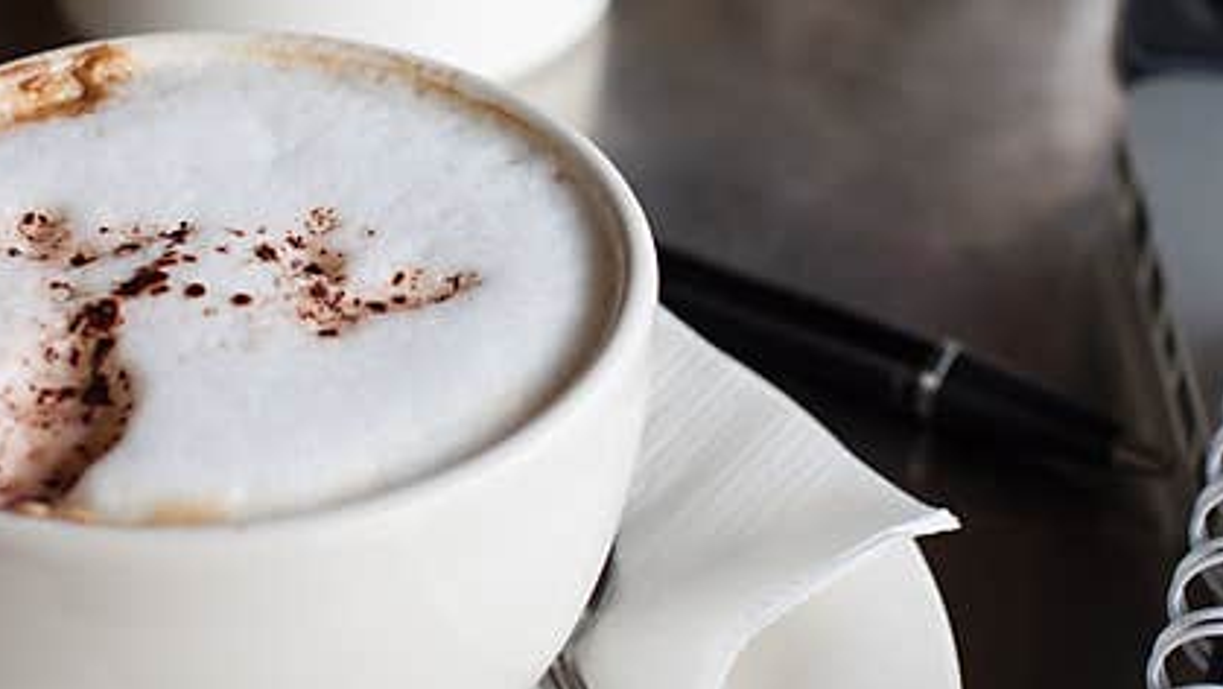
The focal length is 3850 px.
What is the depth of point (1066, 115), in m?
0.65
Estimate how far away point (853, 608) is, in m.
0.47
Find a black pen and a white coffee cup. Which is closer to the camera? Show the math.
Black pen: at (894, 369), depth ~ 53.9 cm
White coffee cup: at (115, 608), depth ~ 40.0 cm
Comparison: 40.0 < 53.9
Closer: white coffee cup
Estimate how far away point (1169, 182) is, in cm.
56.5
